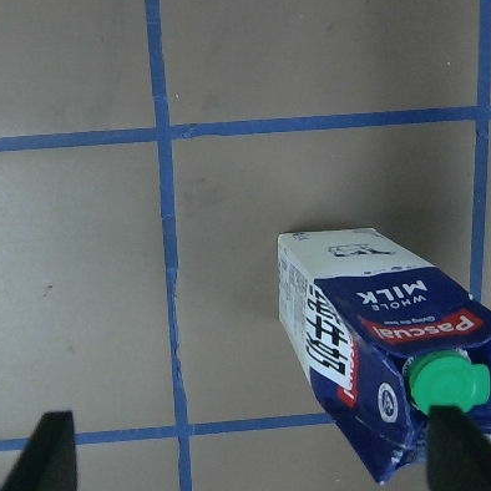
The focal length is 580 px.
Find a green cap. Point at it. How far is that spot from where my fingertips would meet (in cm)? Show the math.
Where the fingertips would meet: pixel (247, 420), depth ≈ 16.0 cm
Green cap: pixel (444, 379), depth ≈ 25.8 cm
Forward = object depth - fingertip depth = 25.8 - 16.0 = 9.8 cm
Right of the fingertips ≈ 9.5 cm
Down from the fingertips ≈ 1.7 cm
Straight-line distance = sqrt(forward^2 + right^2 + down^2) = sqrt(9.8^2 + 9.5^2 + 1.7^2) = 13.8 cm
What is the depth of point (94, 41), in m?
0.40
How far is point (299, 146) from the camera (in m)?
0.43
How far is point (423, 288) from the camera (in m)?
0.31
